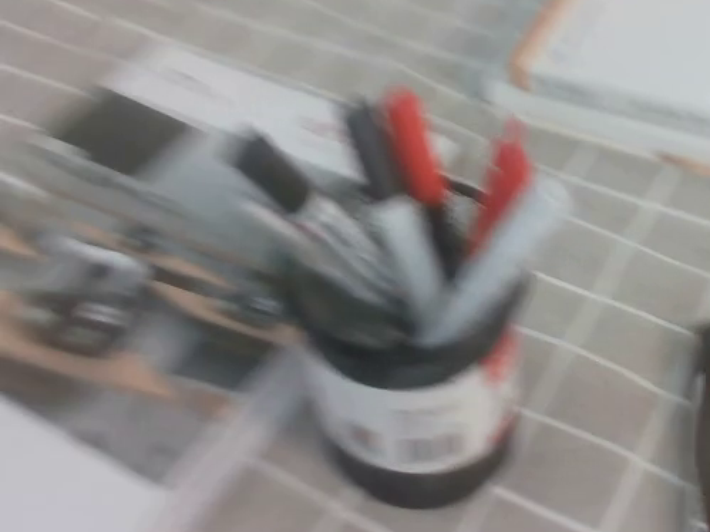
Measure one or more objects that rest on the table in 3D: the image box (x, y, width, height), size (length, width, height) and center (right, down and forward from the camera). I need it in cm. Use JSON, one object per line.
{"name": "black pen cup", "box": [280, 260, 249, 249], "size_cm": [8.0, 3.2, 9.3], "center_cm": [1.9, 5.2, 31.7]}

